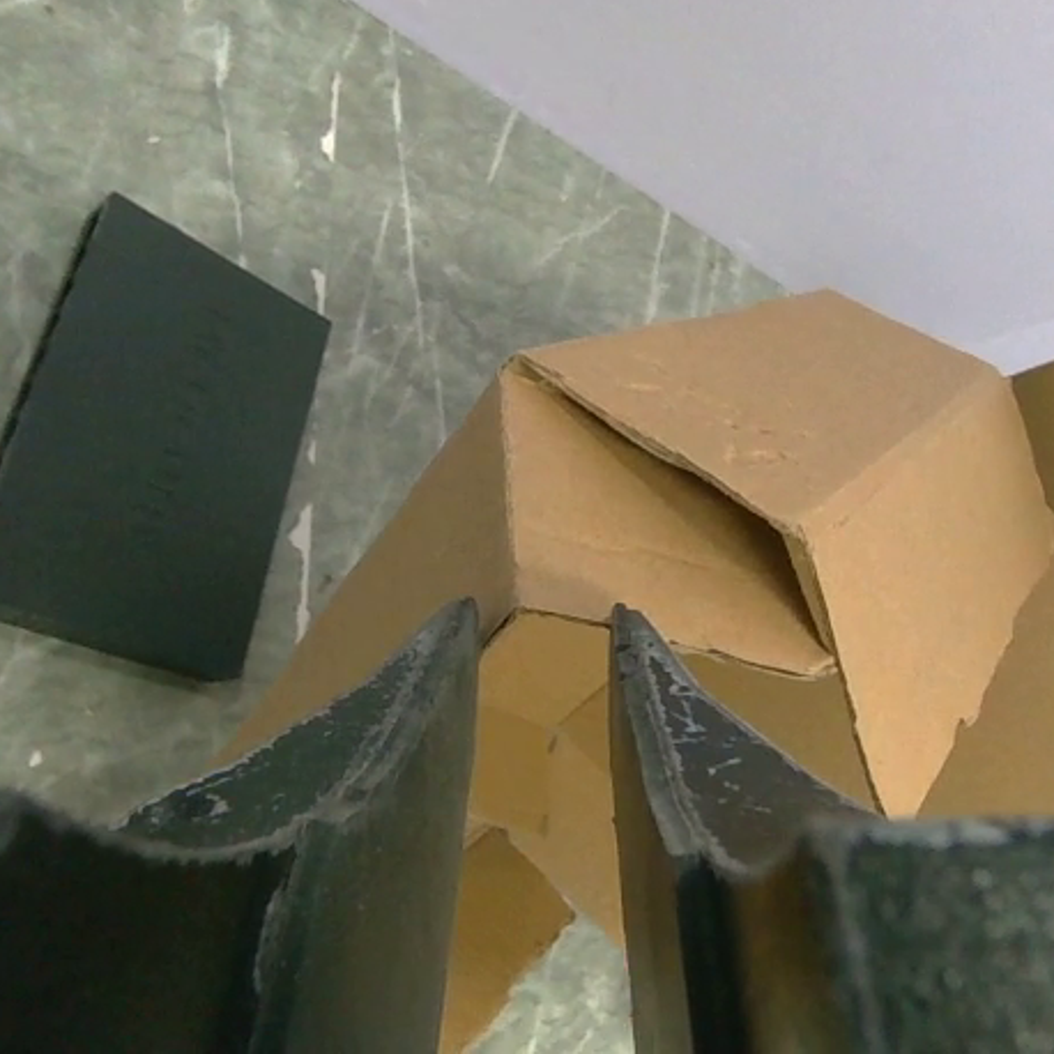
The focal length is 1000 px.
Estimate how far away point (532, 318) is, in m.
0.570
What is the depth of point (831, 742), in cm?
18.6
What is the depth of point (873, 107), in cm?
61.3
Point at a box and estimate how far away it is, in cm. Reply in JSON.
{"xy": [935, 564], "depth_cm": 24.0}
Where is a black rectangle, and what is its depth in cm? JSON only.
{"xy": [116, 546], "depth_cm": 34.3}
